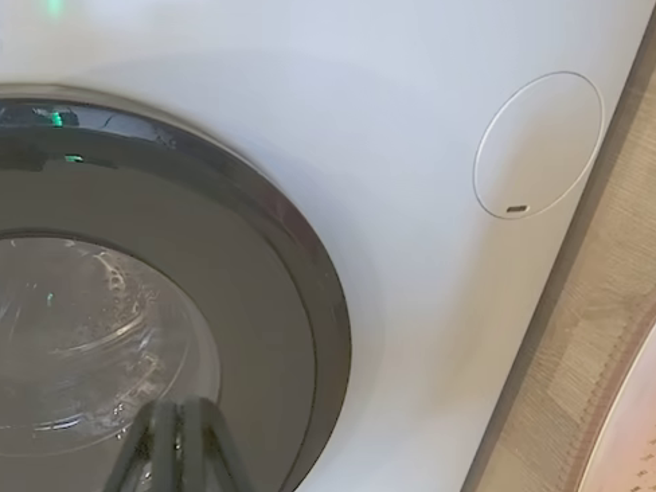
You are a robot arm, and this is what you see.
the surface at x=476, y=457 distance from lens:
76.1 cm
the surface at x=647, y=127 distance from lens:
58.8 cm
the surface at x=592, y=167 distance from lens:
59.8 cm
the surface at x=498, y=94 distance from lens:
53.0 cm
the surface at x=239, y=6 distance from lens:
42.7 cm
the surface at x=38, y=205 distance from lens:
39.3 cm
